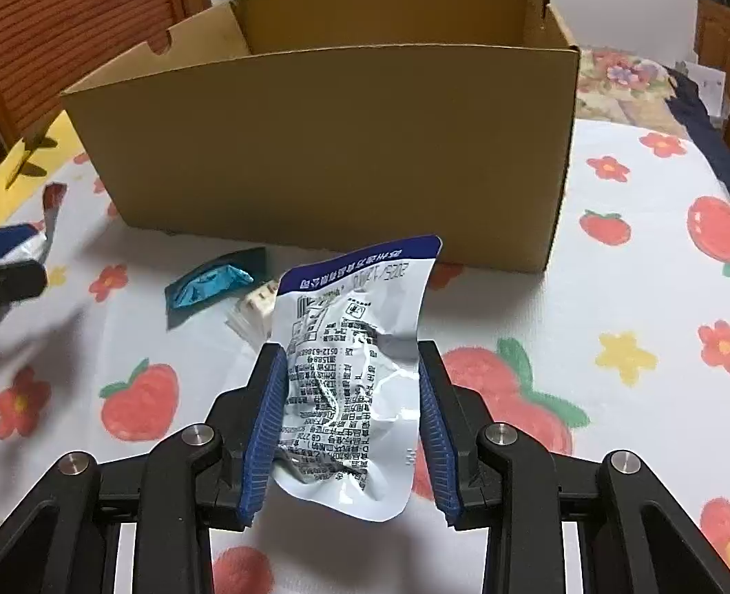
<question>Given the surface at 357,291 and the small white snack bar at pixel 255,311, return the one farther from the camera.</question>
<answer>the small white snack bar at pixel 255,311</answer>
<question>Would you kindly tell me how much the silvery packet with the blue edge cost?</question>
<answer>I'm sorry, but I can't tell the packet's price from this photo.</answer>
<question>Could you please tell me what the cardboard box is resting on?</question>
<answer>The cardboard box is resting on a white cloth printed with strawberries and flowers.</answer>
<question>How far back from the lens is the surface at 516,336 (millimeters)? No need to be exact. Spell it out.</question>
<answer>one hundred ninety-five millimetres</answer>
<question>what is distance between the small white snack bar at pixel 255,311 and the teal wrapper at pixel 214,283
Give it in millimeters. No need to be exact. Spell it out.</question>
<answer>thirty-eight millimetres</answer>
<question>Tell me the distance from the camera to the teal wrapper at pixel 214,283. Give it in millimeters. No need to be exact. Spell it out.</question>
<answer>two hundred twenty-eight millimetres</answer>
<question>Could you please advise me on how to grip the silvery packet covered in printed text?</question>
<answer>Please hold it gently by its sides with light, even pressure so that the packet doesn't burst or crush what's inside.</answer>
